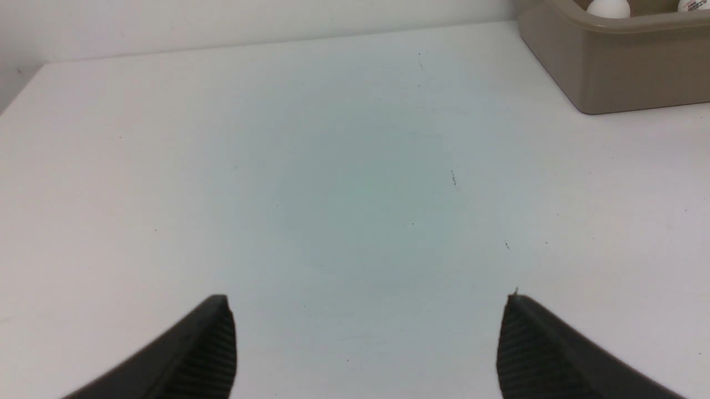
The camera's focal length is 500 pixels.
Input: Taking 10 centimetres as the threshold, is the surface at (100,271) beyond it from the camera? Write 1 for yes and 0 for no.
Output: 1
Input: Can the camera see the bin right now? Write 1 for yes and 0 for no.
Output: 1
Input: Distance from camera: which is greater, the surface at (238,333) or the surface at (476,60)?
Output: the surface at (476,60)
